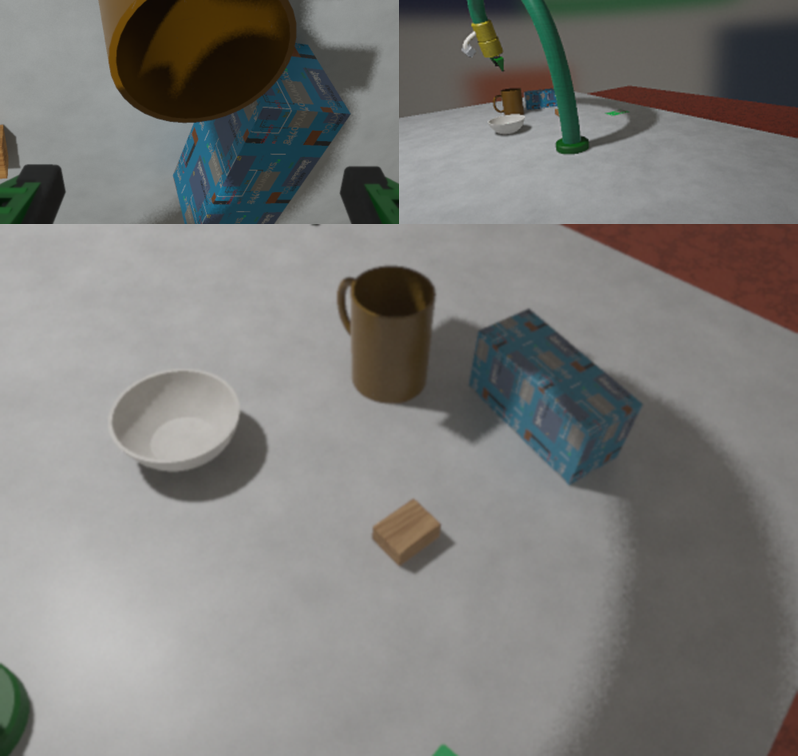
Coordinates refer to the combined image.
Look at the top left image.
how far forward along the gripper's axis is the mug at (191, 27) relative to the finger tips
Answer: 17.8 centimeters
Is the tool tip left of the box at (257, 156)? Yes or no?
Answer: yes
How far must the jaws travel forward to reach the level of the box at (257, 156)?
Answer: 17.3 centimeters
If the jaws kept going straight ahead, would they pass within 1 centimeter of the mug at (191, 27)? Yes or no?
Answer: no
